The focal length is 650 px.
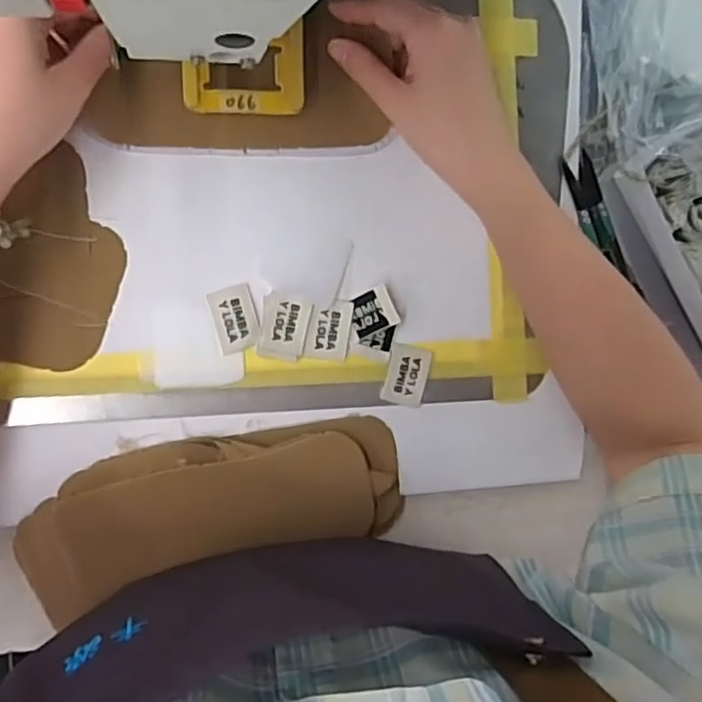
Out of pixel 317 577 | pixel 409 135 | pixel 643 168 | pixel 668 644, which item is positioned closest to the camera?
pixel 668 644

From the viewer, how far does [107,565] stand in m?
0.397

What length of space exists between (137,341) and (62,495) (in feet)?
0.333

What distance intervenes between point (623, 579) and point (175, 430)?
0.259m

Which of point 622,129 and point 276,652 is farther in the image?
point 622,129

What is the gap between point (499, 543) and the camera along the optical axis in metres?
0.465

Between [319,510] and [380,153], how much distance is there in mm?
233

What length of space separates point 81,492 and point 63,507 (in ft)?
0.047

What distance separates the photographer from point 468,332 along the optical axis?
0.441 metres

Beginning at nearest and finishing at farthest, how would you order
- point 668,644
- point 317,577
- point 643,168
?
point 668,644
point 317,577
point 643,168

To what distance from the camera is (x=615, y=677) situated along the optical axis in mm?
270

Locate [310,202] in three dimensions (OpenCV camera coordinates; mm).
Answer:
(-26, -94, 407)

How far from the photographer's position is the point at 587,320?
404 mm

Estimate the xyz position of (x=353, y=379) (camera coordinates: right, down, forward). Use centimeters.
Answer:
(0.1, 1.8, 42.1)

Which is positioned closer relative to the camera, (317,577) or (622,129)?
(317,577)

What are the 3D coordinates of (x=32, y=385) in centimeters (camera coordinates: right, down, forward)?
(-19.0, 2.1, 38.3)

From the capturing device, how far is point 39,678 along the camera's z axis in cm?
28.4

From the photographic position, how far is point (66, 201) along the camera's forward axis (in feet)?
1.247

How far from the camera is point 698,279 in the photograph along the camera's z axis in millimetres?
442

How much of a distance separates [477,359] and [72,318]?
0.260 meters

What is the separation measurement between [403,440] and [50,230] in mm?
256

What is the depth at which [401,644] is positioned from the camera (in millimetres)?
309

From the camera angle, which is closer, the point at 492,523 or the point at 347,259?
the point at 347,259
